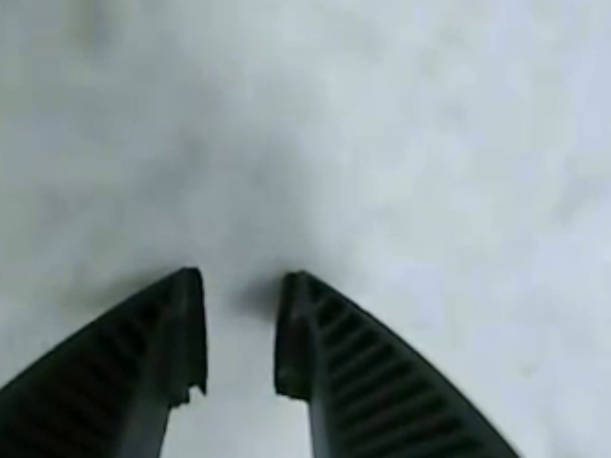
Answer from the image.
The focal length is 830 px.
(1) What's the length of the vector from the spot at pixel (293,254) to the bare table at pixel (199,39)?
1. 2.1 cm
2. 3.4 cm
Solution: 2
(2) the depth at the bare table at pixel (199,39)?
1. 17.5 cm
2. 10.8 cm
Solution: 2
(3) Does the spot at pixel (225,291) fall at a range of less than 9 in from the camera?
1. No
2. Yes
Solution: 2
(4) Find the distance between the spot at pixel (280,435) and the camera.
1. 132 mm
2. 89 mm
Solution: 1
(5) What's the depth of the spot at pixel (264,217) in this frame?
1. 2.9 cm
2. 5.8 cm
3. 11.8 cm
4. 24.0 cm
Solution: 3
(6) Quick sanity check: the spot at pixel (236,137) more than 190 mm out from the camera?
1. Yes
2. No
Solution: 2
